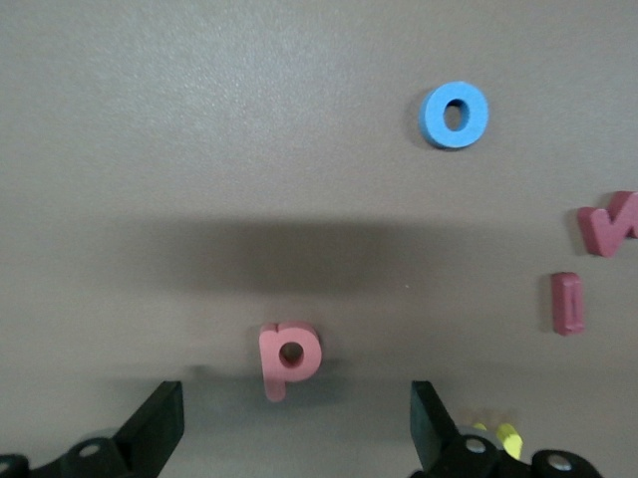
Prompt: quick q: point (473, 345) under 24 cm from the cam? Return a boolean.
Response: True

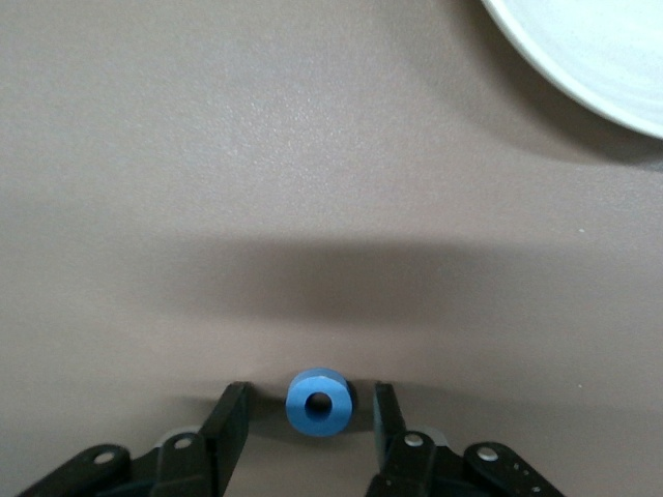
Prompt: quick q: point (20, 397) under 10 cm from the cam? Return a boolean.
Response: False

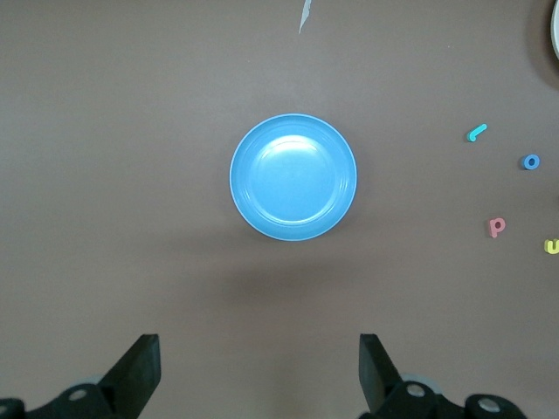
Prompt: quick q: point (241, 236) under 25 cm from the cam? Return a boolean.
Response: False

